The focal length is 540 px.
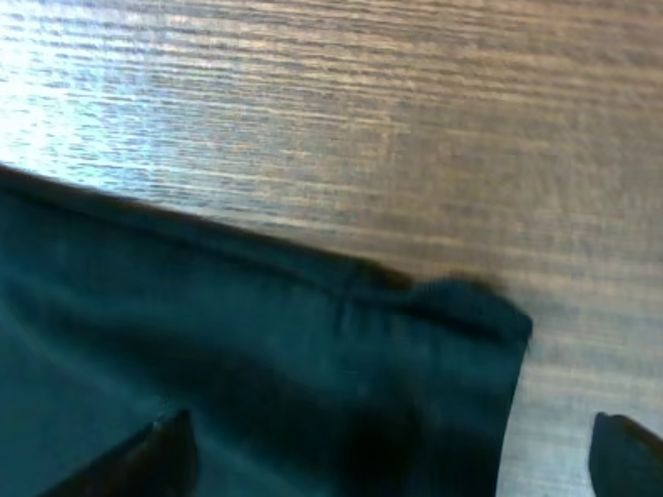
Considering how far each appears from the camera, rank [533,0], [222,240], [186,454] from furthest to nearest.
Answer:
[222,240], [533,0], [186,454]

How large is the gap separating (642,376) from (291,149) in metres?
0.102

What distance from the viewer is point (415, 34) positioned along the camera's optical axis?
0.399ft

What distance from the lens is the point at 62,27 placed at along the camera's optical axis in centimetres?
13.5

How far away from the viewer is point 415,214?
128 mm

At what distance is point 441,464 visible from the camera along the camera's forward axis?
134 millimetres

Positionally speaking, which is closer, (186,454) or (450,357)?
(186,454)

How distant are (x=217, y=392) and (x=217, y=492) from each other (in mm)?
28

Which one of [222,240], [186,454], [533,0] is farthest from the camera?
[222,240]

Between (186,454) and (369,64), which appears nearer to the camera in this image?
(186,454)

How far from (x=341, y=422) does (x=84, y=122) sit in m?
0.096

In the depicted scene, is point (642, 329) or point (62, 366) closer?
point (642, 329)

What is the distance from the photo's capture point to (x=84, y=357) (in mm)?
146

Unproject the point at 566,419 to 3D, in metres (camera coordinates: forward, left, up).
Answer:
(0.129, -0.059, -0.043)

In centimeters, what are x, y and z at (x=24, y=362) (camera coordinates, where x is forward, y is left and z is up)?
(15.0, 7.7, -2.9)

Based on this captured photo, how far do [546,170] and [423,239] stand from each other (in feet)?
0.109

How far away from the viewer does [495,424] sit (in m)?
0.130

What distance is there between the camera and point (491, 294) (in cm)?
12.7

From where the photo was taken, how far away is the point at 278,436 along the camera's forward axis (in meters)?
0.140

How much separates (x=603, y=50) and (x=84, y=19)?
12.1 centimetres

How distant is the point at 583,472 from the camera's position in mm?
130

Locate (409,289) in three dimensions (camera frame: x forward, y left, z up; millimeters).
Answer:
(130, -19, -10)
